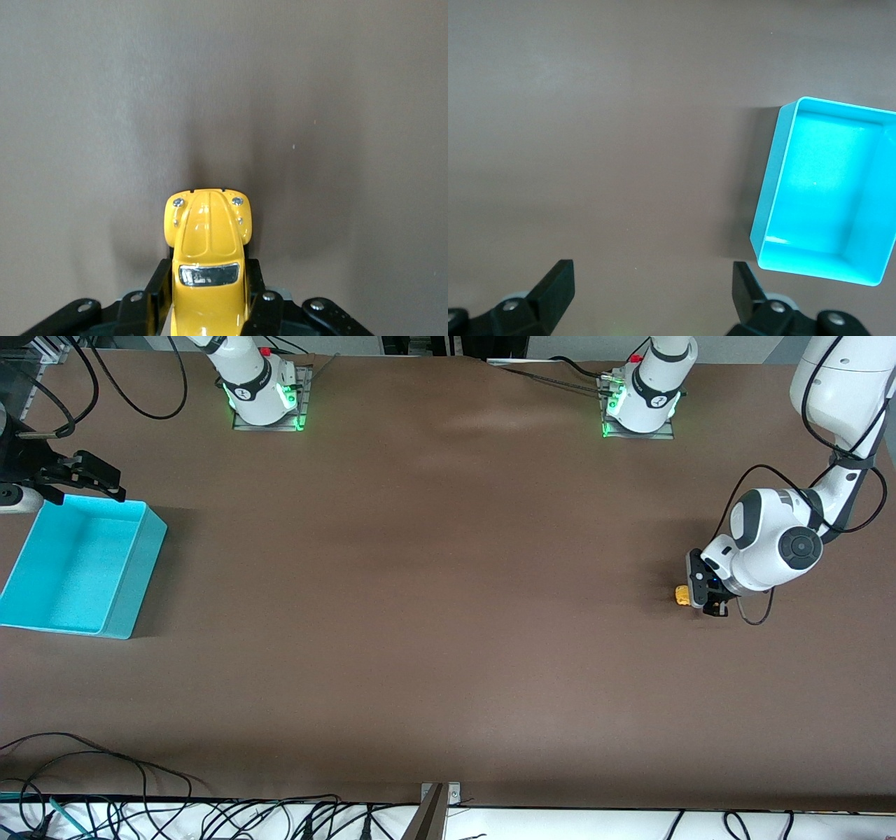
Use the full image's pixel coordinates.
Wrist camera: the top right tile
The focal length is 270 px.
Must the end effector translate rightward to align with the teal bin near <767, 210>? yes
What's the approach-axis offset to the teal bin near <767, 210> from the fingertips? The teal bin near <767, 210>: 32.9 cm.
